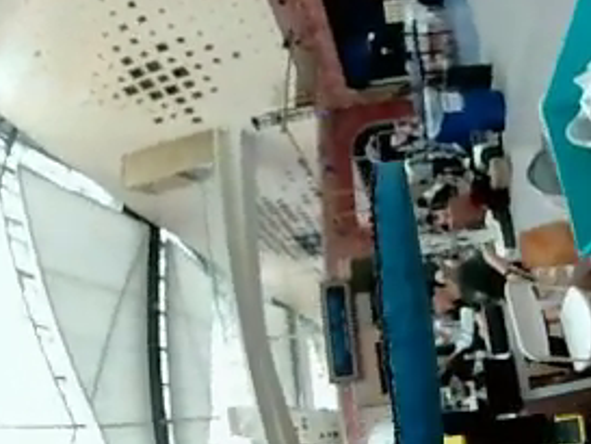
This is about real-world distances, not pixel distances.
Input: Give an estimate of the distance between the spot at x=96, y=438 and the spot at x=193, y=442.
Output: roughly 198.3 centimetres
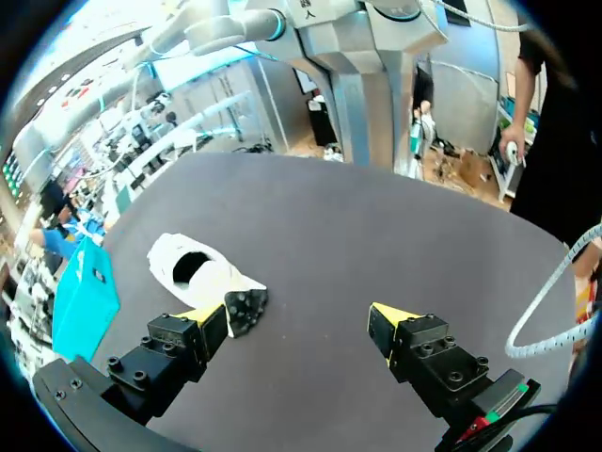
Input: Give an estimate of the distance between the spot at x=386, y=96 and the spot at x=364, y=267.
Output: roughly 60.3 centimetres
